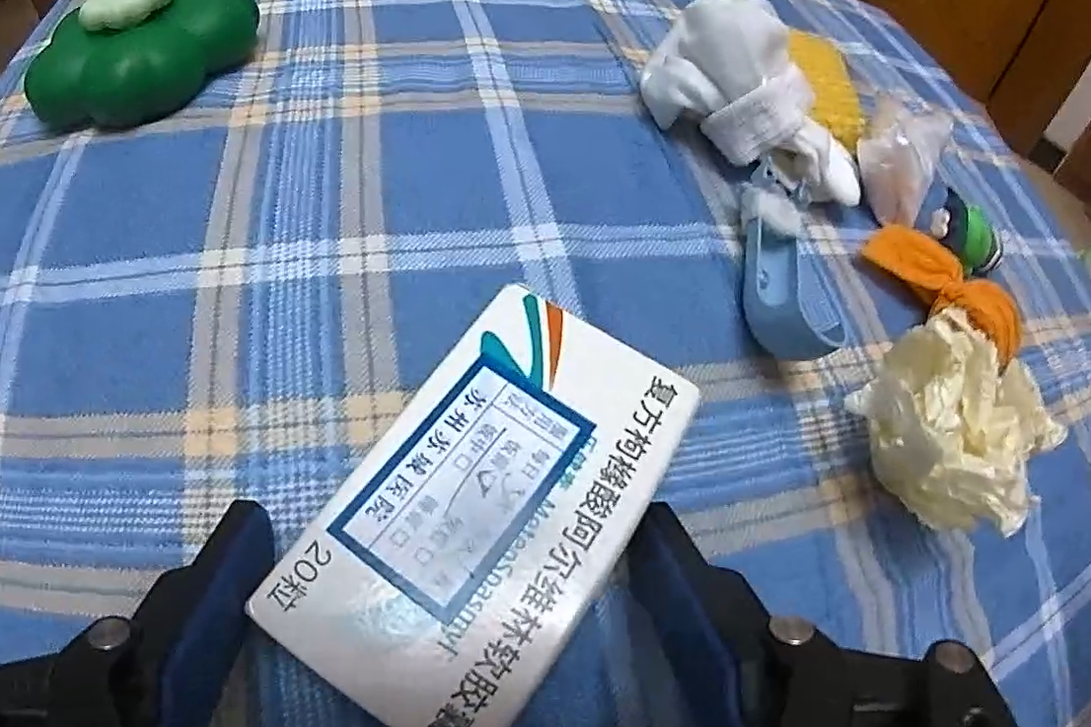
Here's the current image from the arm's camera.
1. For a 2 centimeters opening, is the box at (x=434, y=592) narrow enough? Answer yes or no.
no
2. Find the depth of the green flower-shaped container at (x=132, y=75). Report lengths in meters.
0.168 meters
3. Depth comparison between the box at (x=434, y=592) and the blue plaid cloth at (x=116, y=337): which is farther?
the blue plaid cloth
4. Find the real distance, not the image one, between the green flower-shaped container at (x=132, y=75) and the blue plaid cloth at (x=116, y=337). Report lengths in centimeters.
9.5 centimeters
